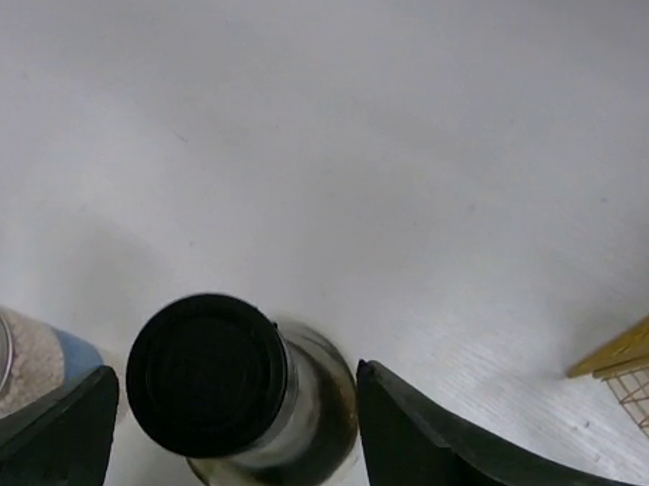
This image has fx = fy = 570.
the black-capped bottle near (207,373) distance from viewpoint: 10 cm
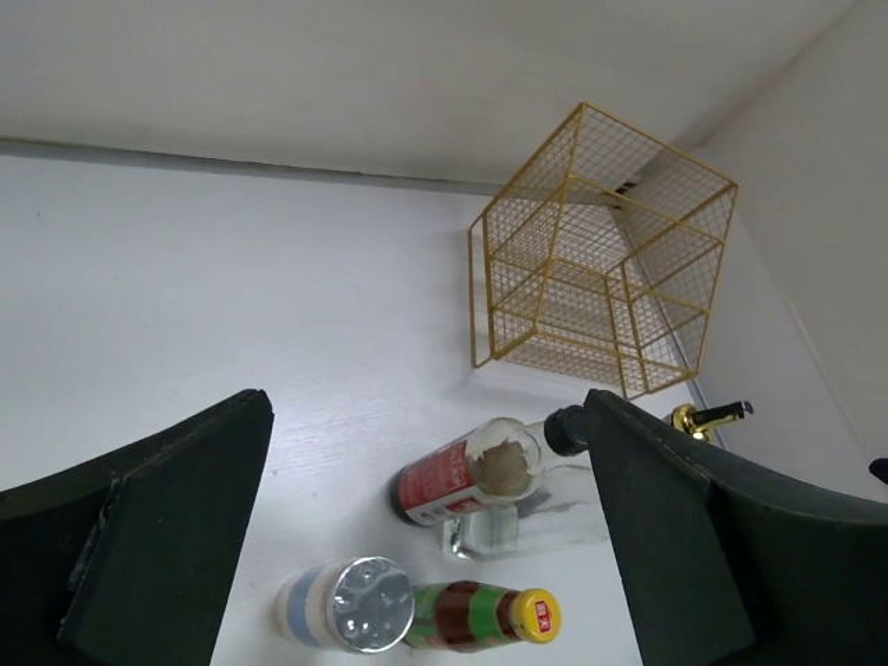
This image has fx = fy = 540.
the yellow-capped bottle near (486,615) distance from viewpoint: 38 cm
